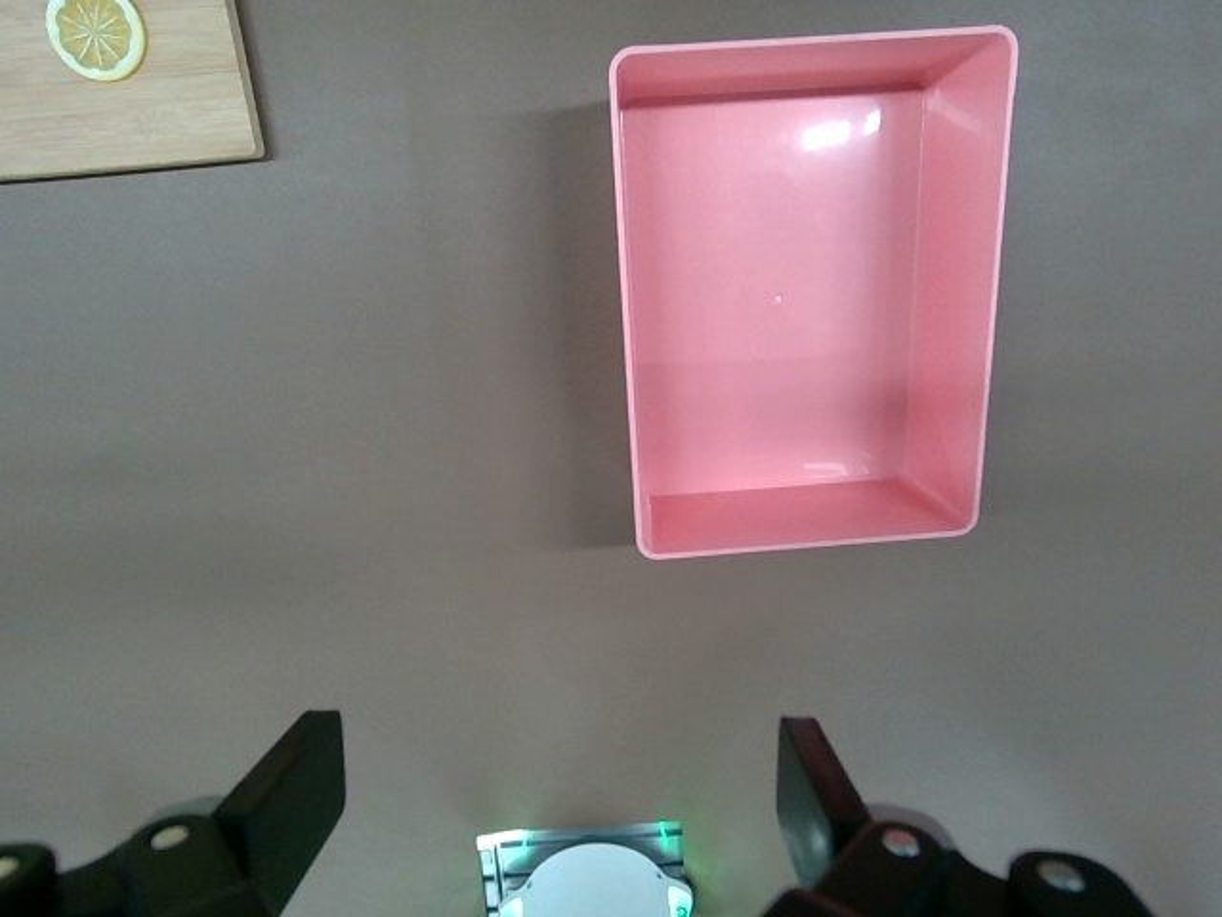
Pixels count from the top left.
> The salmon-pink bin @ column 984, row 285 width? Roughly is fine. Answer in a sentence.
The estimated width of the salmon-pink bin @ column 984, row 285 is 0.25 m.
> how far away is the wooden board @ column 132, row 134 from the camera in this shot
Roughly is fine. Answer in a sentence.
In this image, the depth of the wooden board @ column 132, row 134 is roughly 0.50 m.
